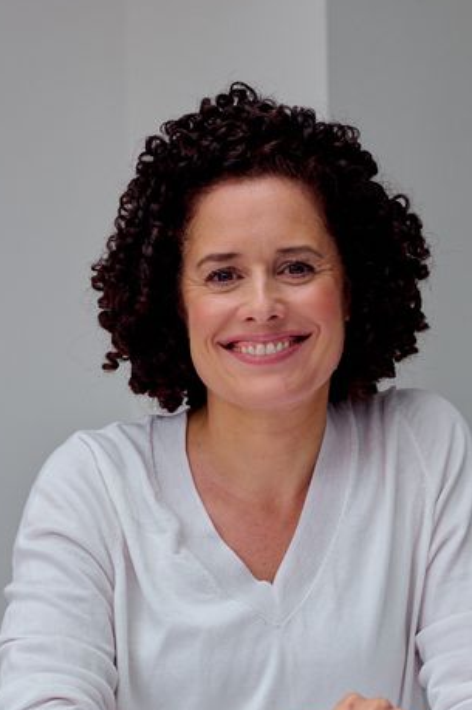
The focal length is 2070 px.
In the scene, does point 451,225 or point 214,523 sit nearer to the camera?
point 214,523

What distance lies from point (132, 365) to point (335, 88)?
0.74 metres

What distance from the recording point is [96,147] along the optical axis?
3.00 metres

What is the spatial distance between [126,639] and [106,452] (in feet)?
0.59

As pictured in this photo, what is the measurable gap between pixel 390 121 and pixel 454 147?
11cm

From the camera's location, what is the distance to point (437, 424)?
197 centimetres

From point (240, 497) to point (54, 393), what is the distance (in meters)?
1.07

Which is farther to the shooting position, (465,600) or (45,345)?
(45,345)

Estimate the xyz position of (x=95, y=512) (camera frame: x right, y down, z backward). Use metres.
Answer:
(-0.13, 0.14, -1.87)

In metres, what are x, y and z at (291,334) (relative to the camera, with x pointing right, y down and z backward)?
(0.05, -0.02, -1.91)

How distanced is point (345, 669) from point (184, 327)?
38 cm

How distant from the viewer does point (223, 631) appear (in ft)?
6.06

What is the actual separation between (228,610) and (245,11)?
1.19 meters

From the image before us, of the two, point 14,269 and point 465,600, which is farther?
point 14,269

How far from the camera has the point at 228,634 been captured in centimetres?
185

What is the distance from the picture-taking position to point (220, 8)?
287 cm

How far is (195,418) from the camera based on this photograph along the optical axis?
2.03 meters

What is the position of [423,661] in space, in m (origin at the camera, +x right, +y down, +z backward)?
(0.17, 0.28, -1.93)

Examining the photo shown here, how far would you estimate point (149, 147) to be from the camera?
201cm

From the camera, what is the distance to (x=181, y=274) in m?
2.00

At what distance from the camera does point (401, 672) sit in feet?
6.25
